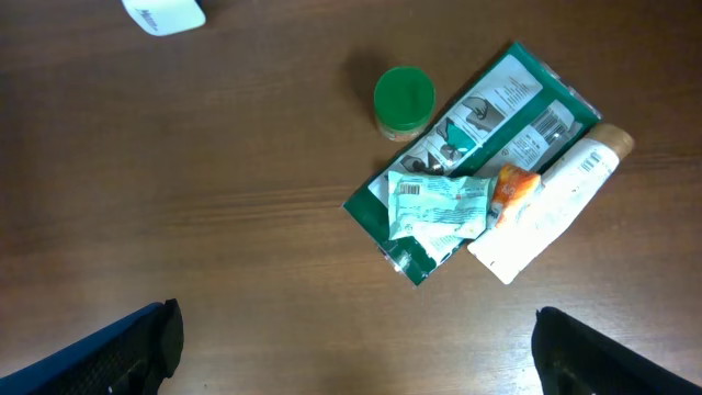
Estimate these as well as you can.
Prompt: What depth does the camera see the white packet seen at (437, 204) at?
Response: It's 41.6 centimeters away.

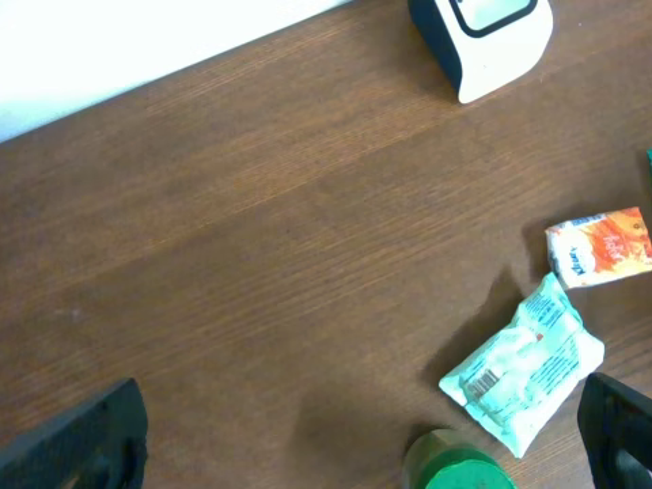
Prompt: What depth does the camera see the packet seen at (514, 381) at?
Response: It's 34.0 centimeters away.

